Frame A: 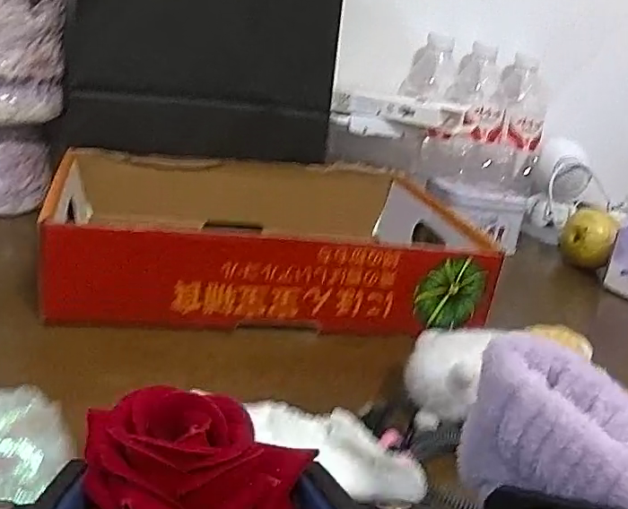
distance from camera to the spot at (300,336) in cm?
45.3 cm.
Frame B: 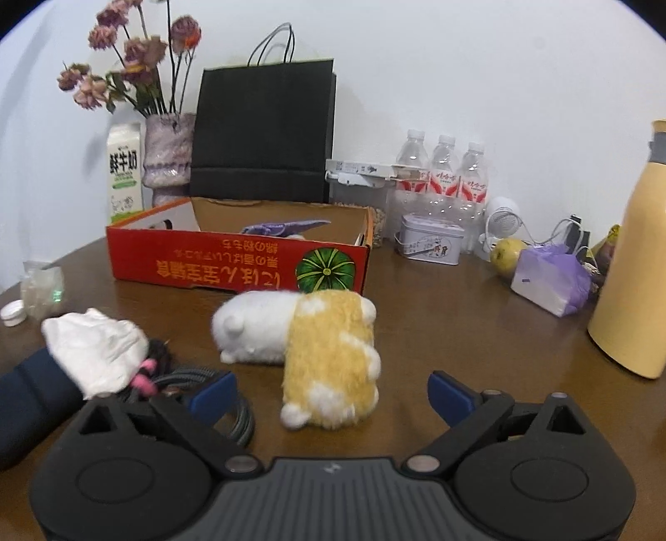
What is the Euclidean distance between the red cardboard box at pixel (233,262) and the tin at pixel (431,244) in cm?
31.9 cm.
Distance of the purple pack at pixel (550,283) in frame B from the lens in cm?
35.3 cm.
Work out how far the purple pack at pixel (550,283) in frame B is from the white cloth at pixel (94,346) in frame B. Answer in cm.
50.4 cm.
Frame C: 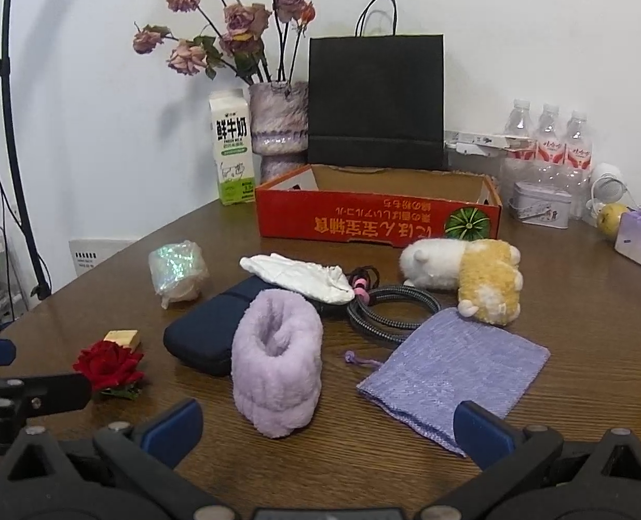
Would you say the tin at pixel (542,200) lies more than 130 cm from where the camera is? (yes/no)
No.
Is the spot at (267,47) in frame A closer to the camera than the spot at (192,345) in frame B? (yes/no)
No.
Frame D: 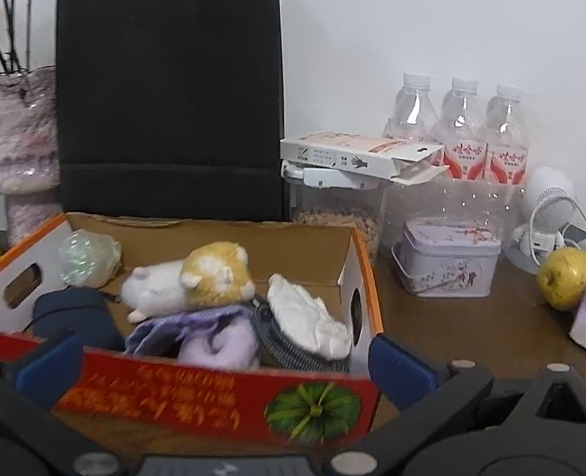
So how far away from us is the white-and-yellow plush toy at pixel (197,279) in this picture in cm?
32.1 cm.
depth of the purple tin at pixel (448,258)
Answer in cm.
43.6 cm.
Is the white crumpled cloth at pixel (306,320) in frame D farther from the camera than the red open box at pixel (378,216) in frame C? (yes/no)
No.
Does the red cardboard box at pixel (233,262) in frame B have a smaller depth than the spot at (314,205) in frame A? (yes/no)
Yes.
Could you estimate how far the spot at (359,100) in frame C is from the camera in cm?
65.5 cm.
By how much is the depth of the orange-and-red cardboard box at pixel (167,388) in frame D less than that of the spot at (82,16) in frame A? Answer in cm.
31.3 cm.
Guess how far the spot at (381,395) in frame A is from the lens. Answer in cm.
39.7 cm.
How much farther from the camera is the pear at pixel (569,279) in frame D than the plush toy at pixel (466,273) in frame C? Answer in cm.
7.6 cm.
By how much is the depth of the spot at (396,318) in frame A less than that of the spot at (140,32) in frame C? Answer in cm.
15.3 cm.
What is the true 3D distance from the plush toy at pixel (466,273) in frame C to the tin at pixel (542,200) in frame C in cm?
39.0 cm.
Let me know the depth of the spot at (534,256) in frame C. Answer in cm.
46.4 cm.
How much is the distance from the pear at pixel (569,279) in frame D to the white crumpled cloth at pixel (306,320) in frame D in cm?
29.1 cm.
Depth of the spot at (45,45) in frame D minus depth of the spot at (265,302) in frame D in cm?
13.2 cm.
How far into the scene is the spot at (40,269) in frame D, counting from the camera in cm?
38.9 cm.
